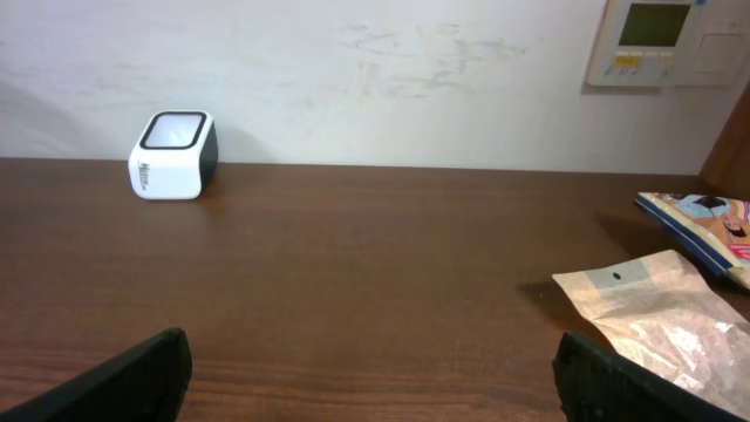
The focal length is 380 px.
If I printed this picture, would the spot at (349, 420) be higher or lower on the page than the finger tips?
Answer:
lower
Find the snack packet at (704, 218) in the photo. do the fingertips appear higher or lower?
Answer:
lower
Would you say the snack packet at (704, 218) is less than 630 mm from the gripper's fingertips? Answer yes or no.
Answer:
yes
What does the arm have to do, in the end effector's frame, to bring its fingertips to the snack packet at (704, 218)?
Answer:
right 323 mm / down 89 mm / forward 261 mm
